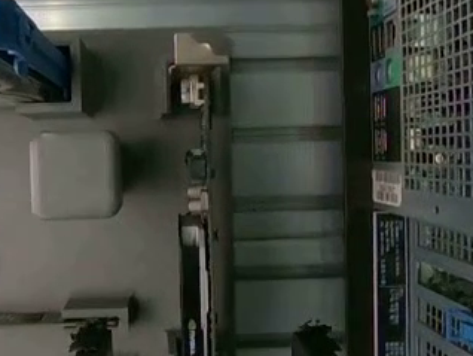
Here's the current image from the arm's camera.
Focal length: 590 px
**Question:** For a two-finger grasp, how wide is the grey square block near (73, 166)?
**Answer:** roughly 2.9 cm

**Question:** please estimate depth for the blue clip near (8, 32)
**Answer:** roughly 17.8 cm

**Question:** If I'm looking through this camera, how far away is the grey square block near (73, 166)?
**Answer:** roughly 18.9 cm

